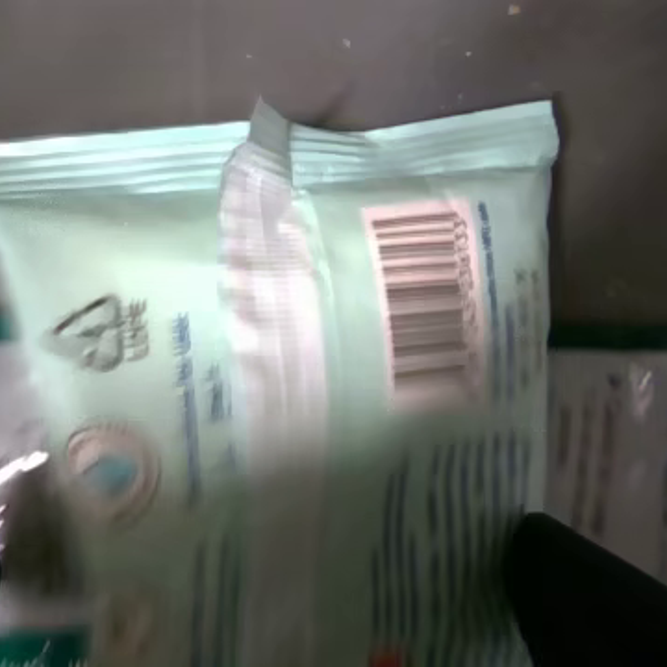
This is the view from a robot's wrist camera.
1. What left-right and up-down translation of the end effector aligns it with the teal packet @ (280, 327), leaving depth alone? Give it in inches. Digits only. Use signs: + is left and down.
(-0.2, -1.3)
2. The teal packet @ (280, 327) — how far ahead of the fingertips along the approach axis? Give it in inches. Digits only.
0.4
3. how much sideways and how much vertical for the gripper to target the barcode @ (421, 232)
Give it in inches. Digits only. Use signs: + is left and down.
(-1.1, -1.8)
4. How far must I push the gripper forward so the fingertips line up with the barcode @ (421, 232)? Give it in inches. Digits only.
0.8
